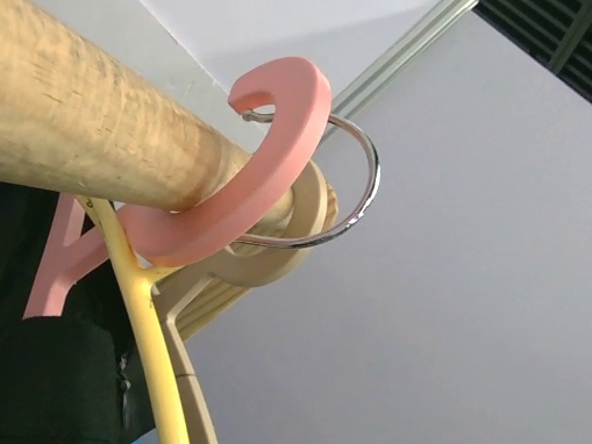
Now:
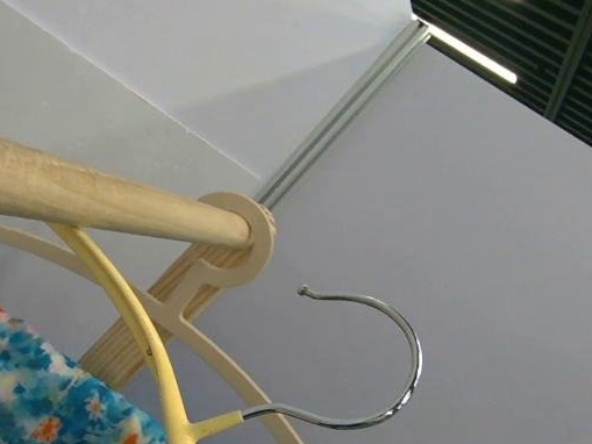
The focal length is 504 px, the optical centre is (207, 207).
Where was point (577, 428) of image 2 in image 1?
[577, 439]
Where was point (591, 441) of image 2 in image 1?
out of view
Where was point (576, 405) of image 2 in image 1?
[578, 416]
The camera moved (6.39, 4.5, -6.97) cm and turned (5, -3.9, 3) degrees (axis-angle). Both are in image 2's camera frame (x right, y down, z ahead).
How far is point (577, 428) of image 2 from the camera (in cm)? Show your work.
Match in image 1: (577, 439)
Lens distortion: small
With the camera's turn undone = (577, 439) rotated by (-5, 3.9, -3) degrees = (666, 487)
Parallax in x = 666 − 577 = 89 px
Pixels from centre = 666 − 207 = 459 px
Depth = (focal length × move right − pixels from centre × move ahead) / parallax = (504 × 6.39 − 459 × (-6.97)) / 89 = (3220.56 − (-3199.23)) / 89 = 6419.79 / 89 = 72.1 cm
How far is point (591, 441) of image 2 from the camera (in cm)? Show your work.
Match in image 1: out of view, so can't triangulate
Estimated depth ≈ 70.5 cm
